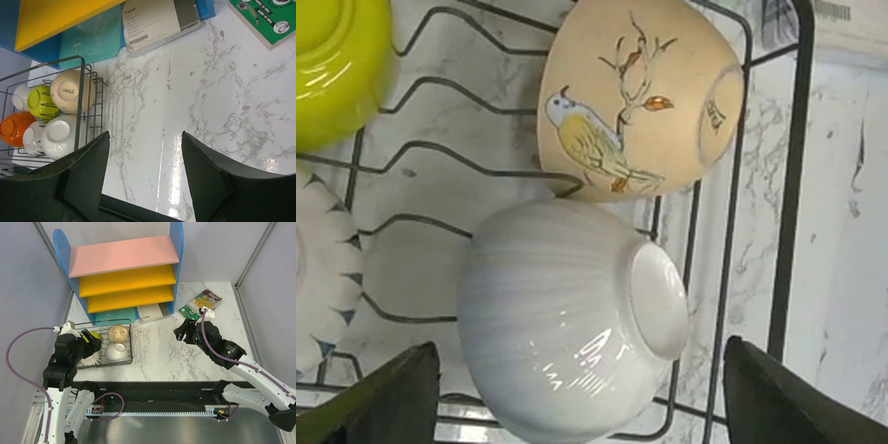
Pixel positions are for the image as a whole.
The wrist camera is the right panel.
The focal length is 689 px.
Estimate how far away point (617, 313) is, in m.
0.278
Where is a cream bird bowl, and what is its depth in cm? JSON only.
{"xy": [638, 84], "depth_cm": 29.1}
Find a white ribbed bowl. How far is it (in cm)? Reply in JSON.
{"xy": [568, 310], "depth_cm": 27.5}
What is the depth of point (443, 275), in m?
0.370
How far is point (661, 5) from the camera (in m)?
0.301
